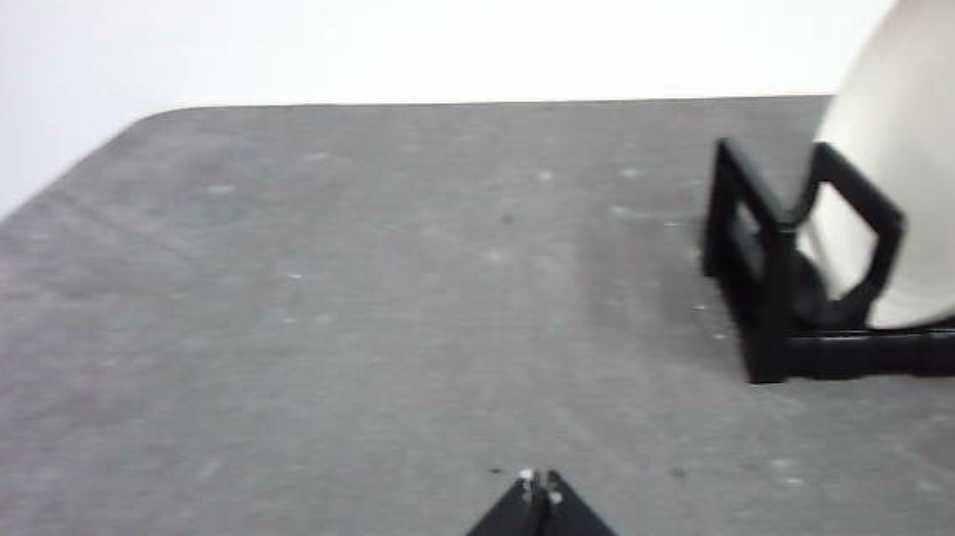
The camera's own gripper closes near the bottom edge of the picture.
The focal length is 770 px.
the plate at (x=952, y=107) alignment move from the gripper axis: right 20.5 cm / up 4.5 cm
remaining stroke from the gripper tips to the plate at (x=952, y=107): 30.0 cm
